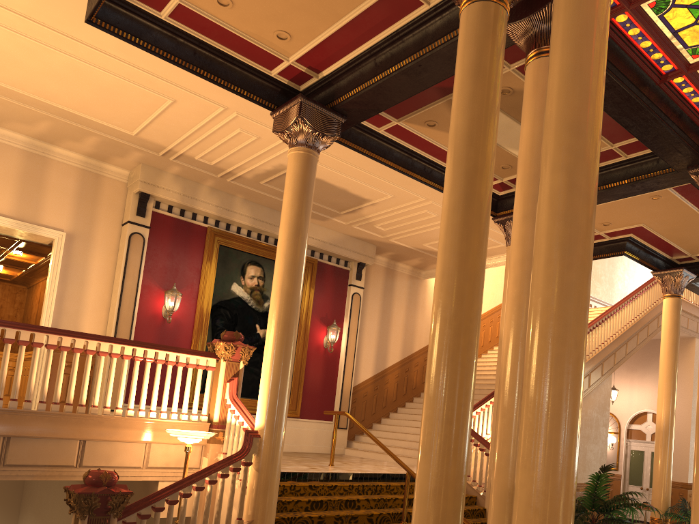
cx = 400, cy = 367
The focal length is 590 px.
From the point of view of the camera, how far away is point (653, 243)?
11.5 m

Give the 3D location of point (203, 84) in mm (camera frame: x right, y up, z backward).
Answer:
(-2473, 3569, -7471)

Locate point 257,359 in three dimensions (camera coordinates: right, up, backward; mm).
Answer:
(-2807, 171, -11955)

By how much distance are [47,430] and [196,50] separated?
172 inches

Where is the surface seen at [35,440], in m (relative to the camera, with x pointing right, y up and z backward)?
(-3.79, -0.77, -6.26)

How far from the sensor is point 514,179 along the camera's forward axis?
9190 mm

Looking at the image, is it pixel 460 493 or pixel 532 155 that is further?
pixel 532 155

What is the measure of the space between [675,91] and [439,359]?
15.6ft

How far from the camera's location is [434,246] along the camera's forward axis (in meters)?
13.3

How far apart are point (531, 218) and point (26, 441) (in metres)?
5.50

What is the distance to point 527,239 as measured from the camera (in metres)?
4.66

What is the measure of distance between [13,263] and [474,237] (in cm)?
1123

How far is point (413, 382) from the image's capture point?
15.2 m

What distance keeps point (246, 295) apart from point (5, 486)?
7540 millimetres

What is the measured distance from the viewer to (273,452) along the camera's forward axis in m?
6.62

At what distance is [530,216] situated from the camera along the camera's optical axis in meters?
4.67

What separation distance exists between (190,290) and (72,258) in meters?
1.99

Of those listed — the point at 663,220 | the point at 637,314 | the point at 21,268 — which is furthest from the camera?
the point at 637,314

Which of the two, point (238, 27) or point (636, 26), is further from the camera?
point (238, 27)

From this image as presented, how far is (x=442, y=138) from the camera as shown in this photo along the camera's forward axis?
808 centimetres

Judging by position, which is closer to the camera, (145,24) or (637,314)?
(145,24)

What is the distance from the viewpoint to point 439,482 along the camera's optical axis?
3.90m

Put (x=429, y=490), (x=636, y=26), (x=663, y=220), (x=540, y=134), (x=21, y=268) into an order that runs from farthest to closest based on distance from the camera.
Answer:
(x=21, y=268) > (x=663, y=220) > (x=636, y=26) > (x=540, y=134) > (x=429, y=490)
